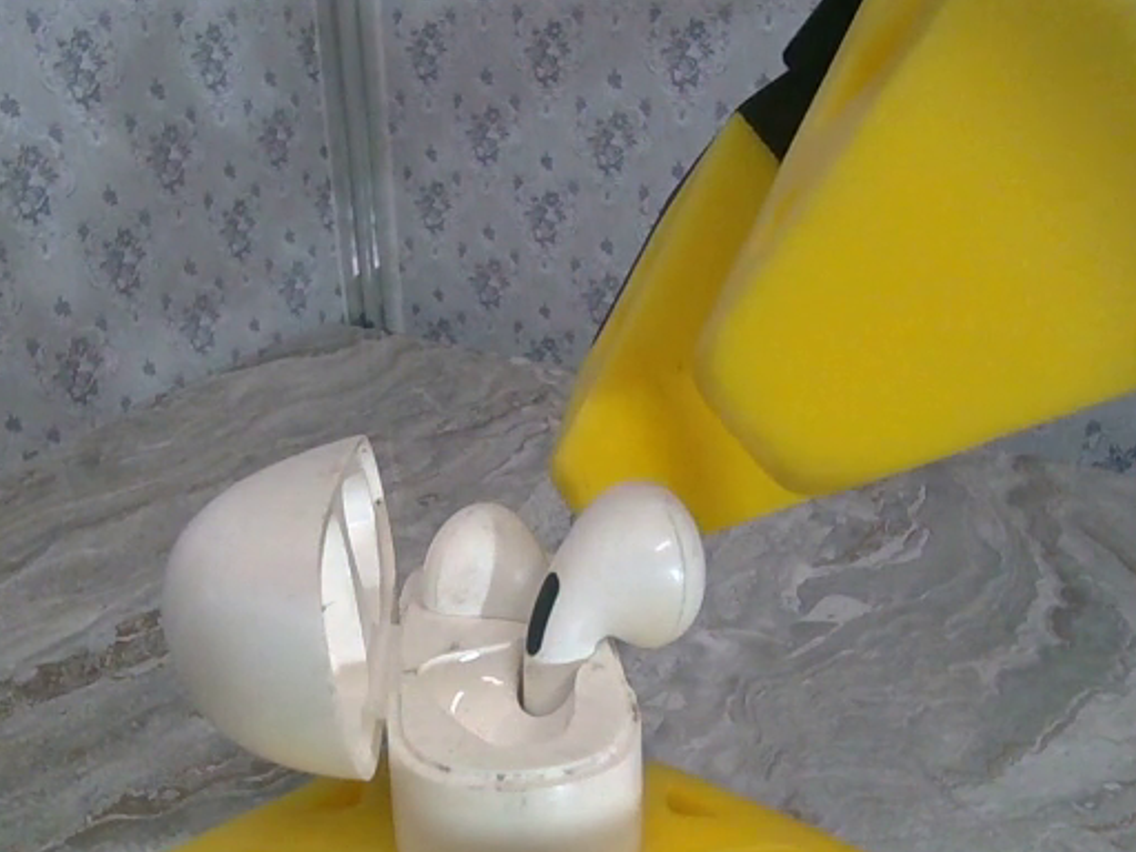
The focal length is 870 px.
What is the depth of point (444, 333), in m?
0.861
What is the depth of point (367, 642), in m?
0.071
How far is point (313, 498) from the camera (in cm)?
7.1
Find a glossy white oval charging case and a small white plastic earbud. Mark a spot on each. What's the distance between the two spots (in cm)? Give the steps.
Glossy white oval charging case: pixel (518, 806), depth: about 6.1 cm
Small white plastic earbud: pixel (626, 577), depth: about 7.2 cm
Offset across the image: about 1.8 cm
Depth offset = 7.2 - 6.1 = 1.1 cm
Total distance = sqrt(offset across the image^2 + depth offset^2) = sqrt(1.8^2 + 1.1^2) = 2.1 cm
